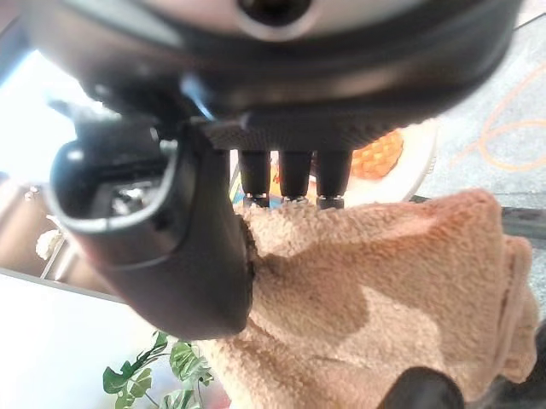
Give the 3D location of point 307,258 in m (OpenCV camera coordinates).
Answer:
(0.014, 0.017, 0.098)

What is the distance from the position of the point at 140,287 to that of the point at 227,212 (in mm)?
29

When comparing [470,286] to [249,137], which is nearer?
[249,137]

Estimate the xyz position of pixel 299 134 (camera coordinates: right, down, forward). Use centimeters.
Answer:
(0.7, -2.0, 6.3)

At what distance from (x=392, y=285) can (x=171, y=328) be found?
0.081 meters

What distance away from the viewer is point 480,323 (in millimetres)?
103

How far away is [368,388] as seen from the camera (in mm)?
108

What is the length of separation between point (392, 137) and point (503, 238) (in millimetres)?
276

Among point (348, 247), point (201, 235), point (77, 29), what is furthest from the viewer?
point (348, 247)

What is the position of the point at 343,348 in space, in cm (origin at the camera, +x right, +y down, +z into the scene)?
(3.0, 5.6, 10.8)

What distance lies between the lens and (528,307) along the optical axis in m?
0.109

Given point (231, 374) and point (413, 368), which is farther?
point (231, 374)

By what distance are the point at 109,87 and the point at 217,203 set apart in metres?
0.033

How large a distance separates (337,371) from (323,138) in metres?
0.099

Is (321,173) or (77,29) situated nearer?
(77,29)

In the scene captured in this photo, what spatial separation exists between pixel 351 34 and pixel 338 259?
0.242ft

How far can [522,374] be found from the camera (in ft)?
0.370

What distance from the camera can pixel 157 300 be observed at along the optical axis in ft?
0.220

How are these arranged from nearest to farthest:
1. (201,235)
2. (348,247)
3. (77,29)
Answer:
1. (77,29)
2. (201,235)
3. (348,247)

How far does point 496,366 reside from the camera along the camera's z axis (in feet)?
0.360

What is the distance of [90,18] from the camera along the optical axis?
3.9cm

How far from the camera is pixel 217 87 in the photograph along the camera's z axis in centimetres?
5.0

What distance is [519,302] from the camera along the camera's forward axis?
0.104 m
